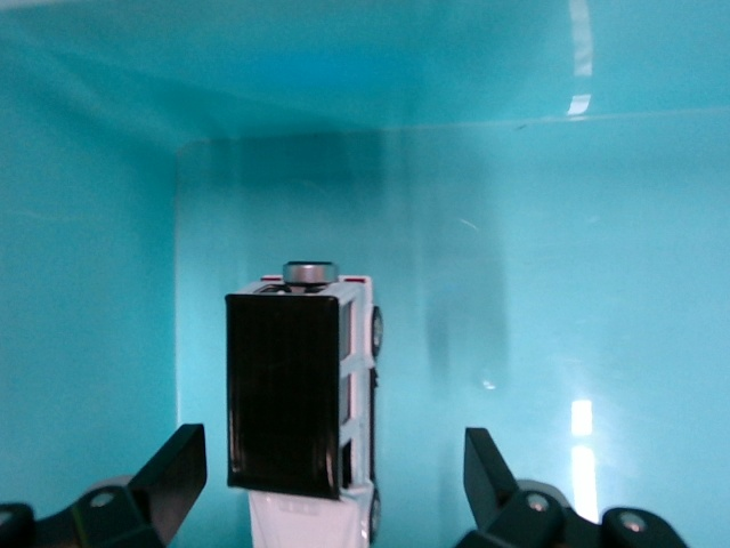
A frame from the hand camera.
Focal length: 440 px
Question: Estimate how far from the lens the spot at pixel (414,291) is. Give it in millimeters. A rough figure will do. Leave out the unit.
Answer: 215

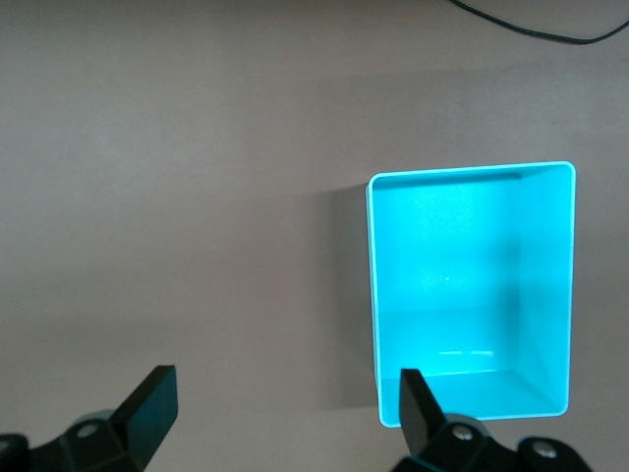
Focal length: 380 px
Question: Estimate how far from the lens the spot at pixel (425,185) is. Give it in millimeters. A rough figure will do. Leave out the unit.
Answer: 518

